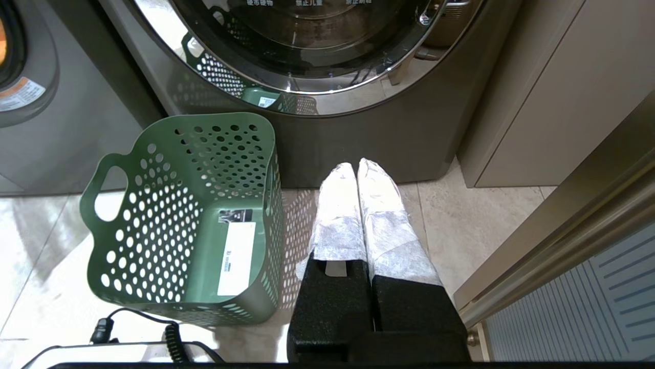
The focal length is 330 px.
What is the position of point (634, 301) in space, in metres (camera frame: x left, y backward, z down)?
(-0.280, -0.300, 0.107)

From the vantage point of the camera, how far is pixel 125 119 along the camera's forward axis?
73.2 cm

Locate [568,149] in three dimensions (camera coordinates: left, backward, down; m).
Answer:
(-0.550, -0.756, -0.082)

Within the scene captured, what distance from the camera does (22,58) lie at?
63.1cm

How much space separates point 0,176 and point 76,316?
440mm

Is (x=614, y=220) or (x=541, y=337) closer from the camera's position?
(x=614, y=220)

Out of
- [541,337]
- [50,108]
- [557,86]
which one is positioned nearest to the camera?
[541,337]

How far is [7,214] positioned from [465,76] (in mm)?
1243

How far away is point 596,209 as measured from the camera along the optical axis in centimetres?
33.4

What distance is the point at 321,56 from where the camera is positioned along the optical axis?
0.59 m

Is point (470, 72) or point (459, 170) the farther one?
point (459, 170)

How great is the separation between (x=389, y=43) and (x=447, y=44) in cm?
9.7

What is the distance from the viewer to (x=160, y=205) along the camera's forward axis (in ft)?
2.30

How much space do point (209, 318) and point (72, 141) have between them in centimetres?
54.2

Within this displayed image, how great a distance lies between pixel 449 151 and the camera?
2.638ft

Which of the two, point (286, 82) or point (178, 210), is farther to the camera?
point (178, 210)

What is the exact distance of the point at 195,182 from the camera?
0.81 meters

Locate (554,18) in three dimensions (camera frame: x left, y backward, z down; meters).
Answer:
(-0.354, -0.514, -0.260)

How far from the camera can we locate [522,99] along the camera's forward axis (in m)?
0.63

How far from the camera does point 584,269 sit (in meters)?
0.36

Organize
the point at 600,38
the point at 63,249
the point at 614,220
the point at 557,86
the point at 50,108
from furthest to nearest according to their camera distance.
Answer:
the point at 63,249
the point at 50,108
the point at 557,86
the point at 600,38
the point at 614,220

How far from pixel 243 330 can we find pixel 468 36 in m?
0.73

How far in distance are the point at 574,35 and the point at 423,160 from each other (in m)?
0.39
